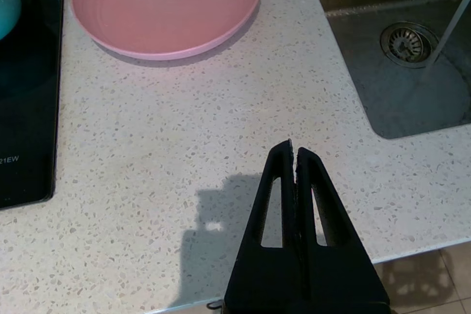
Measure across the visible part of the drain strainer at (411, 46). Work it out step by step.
Physical size ≈ 10.5 cm
Edges: (384, 30), (429, 56)
Size in pixels = √((429 - 384)² + (56 - 30)²) = 52 px
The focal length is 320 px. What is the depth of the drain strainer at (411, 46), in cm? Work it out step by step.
Depth = focal length × physical size / size in pixels = 320 × 10.5 / 52 = 64.6 cm
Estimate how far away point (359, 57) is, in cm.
63.6
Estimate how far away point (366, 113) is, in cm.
31.6
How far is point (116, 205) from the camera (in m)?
0.263
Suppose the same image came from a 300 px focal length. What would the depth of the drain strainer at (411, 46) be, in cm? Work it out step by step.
Depth = focal length × physical size / size in pixels = 300 × 10.5 / 52 = 60.6 cm
